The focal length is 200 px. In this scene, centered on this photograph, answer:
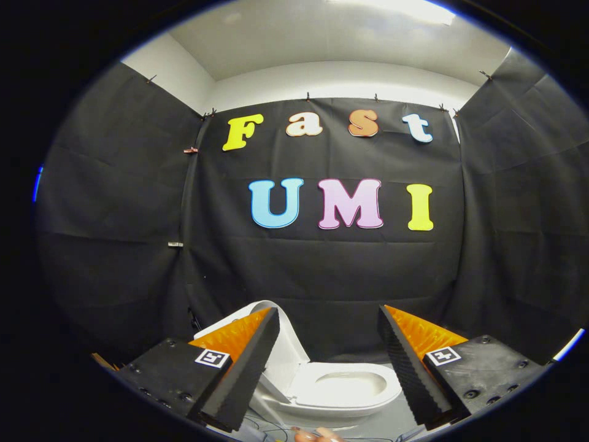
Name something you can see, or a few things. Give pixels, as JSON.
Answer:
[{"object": "grey floor", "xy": [380, 423]}, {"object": "white toilet", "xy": [333, 392]}]

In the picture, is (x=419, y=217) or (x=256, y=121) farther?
(x=256, y=121)

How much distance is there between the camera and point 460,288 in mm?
796

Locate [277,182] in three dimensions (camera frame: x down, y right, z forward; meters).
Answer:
(-0.250, -0.104, 1.128)

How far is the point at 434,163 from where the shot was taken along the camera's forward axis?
1.026 m

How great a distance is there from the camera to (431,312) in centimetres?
86.3

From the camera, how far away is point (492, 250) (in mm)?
650

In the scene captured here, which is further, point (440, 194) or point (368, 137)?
point (368, 137)

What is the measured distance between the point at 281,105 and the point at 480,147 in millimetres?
1482

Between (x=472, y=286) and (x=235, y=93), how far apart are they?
257.0cm

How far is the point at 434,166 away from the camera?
1.021 meters

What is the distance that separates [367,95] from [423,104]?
0.513 m

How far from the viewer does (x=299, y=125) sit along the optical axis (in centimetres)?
123.9

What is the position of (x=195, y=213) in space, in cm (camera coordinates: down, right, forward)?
(-5.5, -61.9, 114.3)

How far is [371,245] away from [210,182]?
3.431ft

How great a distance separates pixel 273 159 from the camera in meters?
1.178

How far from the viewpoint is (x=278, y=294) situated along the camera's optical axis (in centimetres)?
98.3
